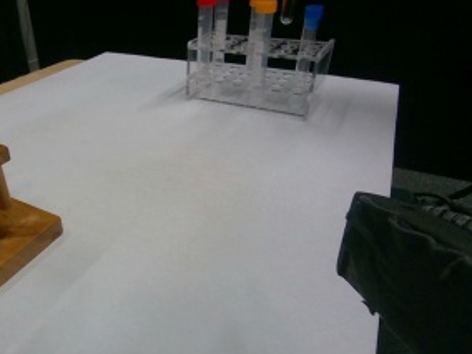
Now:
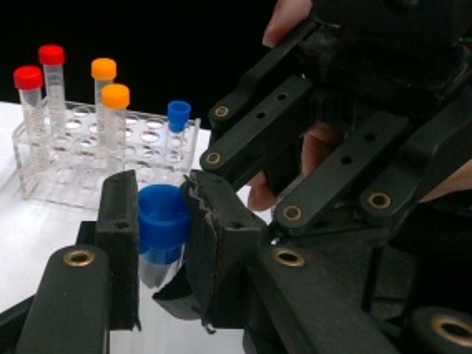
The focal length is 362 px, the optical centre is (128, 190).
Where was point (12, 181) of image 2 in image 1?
[178, 92]
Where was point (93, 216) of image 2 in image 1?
[236, 110]
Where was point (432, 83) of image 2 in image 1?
out of view
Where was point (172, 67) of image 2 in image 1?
hidden
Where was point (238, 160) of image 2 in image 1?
moved
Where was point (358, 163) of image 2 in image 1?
moved
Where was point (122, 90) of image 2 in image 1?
[272, 0]
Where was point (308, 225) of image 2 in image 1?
moved
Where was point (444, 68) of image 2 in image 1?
out of view
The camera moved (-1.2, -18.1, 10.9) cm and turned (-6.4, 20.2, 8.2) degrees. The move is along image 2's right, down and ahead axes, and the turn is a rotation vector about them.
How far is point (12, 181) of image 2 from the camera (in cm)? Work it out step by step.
In image 1: (178, 92)
Lens distortion: small
With the camera's turn undone = (178, 92) rotated by (6.4, -20.2, -8.2) degrees = (30, 47)
Disparity in y = 47 − 181 = -134 px
Pixels from centre = 47 − 190 = -143 px
Depth = (focal length × move down − pixels from centre × move ahead) ÷ disparity = (362 × (-18.1) − (-143) × 10.9) ÷ (-134) = (-6552.2 − (-1558.7)) ÷ (-134) = -4993.5 ÷ (-134) = 37.3 cm
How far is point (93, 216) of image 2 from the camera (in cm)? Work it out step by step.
In image 1: (236, 110)
Lens distortion: small
With the camera's turn undone = (236, 110) rotated by (6.4, -20.2, -8.2) degrees = (92, 64)
Disparity in y = 64 − 216 = -152 px
Pixels from centre = 64 − 190 = -126 px
Depth = (focal length × move down − pixels from centre × move ahead) ÷ disparity = (362 × (-18.1) − (-126) × 10.9) ÷ (-152) = (-6552.2 − (-1373.4)) ÷ (-152) = -5178.8 ÷ (-152) = 34.1 cm
